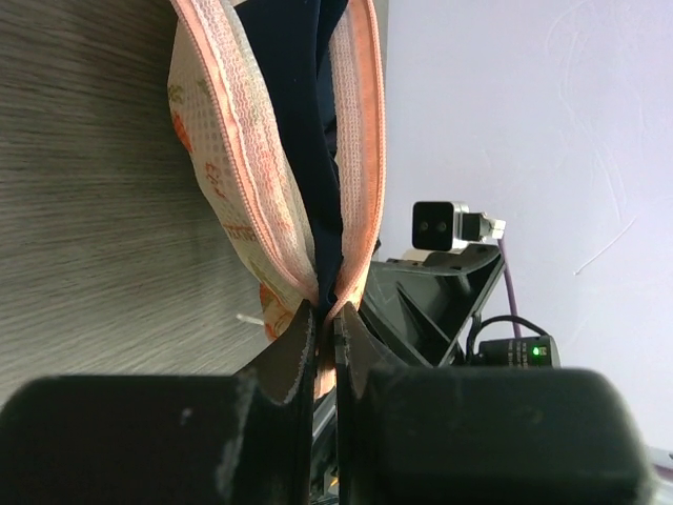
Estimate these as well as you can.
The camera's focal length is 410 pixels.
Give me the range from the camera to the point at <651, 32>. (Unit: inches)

about 22.6 in

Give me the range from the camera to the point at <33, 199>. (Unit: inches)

about 5.8 in

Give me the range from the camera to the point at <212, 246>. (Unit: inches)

about 9.9 in

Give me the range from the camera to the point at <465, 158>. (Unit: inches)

about 26.7 in

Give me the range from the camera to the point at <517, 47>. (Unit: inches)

about 24.8 in

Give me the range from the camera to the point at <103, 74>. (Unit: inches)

about 6.7 in

